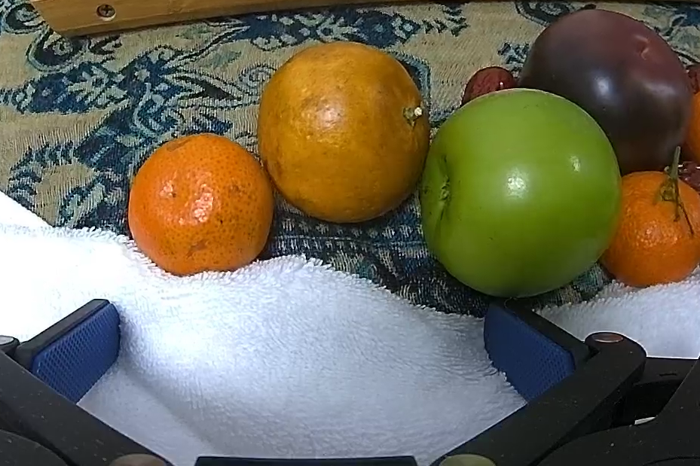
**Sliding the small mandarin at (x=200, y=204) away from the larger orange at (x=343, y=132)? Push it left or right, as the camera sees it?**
left

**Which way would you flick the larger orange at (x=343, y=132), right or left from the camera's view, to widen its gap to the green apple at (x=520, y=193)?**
left

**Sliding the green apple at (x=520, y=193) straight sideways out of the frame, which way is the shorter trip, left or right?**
right

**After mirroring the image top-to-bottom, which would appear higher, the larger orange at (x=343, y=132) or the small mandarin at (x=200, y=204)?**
the small mandarin

